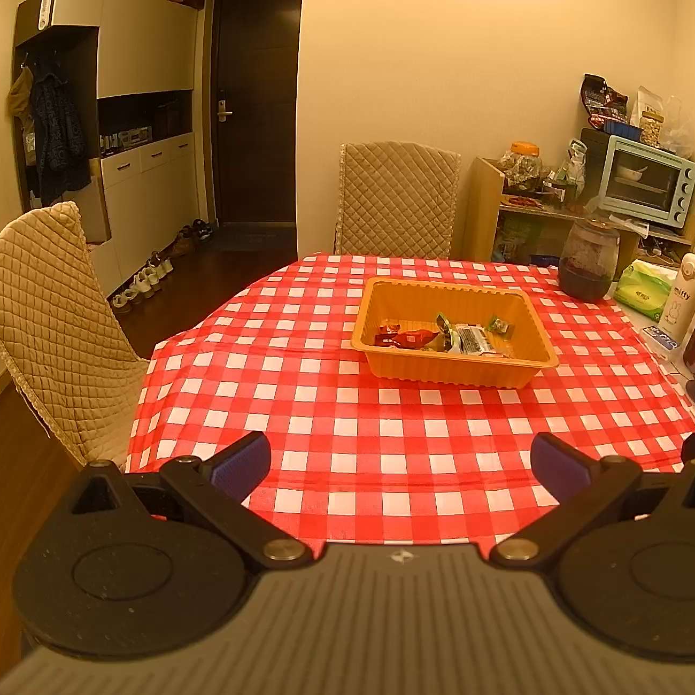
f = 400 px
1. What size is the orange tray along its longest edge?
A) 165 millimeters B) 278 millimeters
B) 278 millimeters
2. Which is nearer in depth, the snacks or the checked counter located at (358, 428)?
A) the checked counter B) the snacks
A) the checked counter
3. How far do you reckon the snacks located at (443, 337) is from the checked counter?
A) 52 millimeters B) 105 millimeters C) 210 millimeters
C) 210 millimeters
